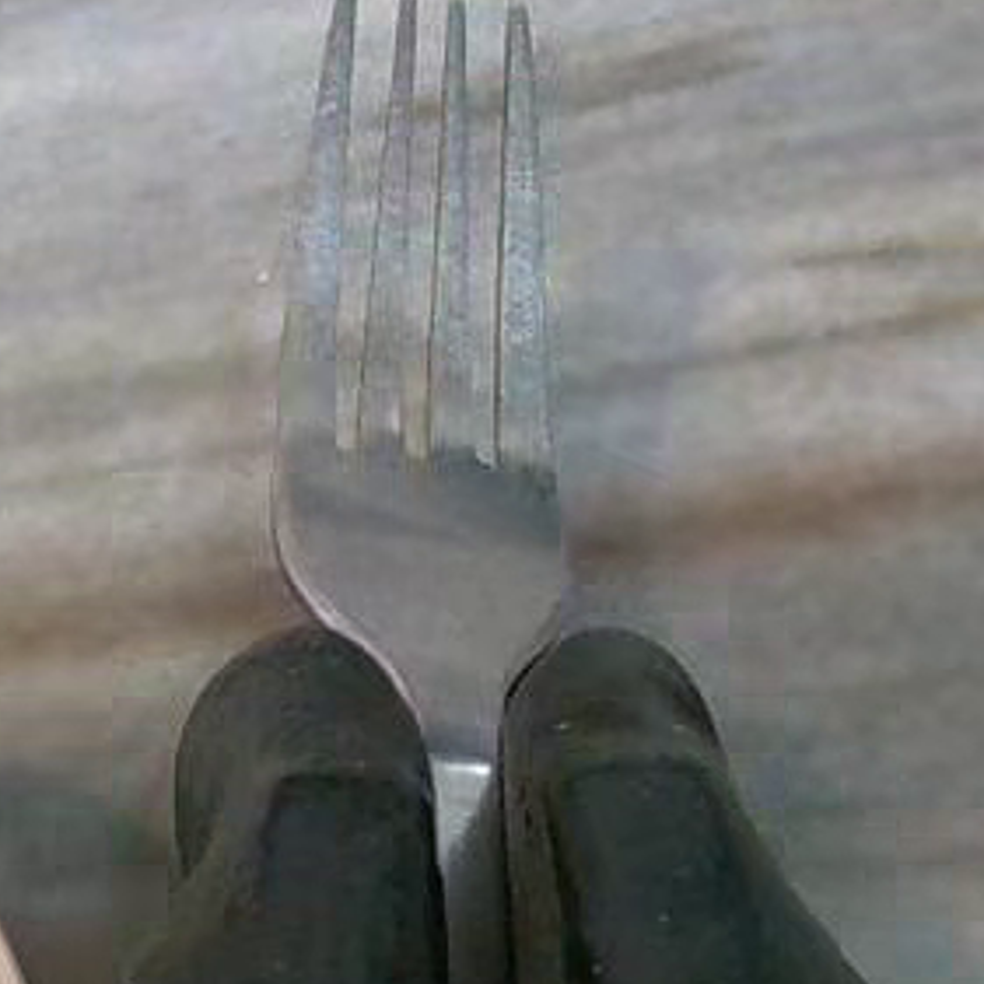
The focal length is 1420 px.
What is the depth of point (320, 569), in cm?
12.2
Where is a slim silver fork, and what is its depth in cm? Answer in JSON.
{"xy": [418, 516], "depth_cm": 12.6}
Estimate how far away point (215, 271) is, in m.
0.159
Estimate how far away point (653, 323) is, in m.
0.135
